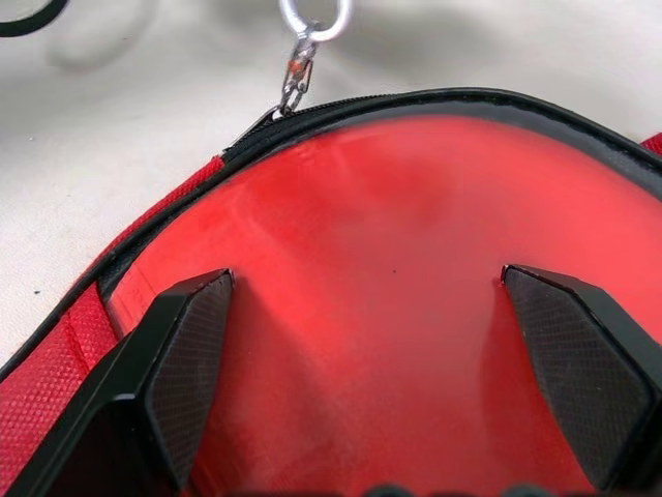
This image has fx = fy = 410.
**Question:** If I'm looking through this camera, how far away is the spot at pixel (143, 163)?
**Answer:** 146 millimetres.

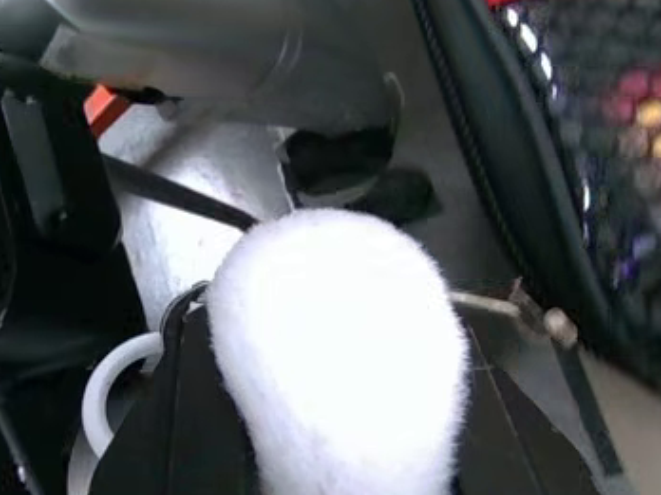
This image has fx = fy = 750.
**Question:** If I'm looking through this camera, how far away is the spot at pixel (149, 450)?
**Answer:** 67 millimetres.

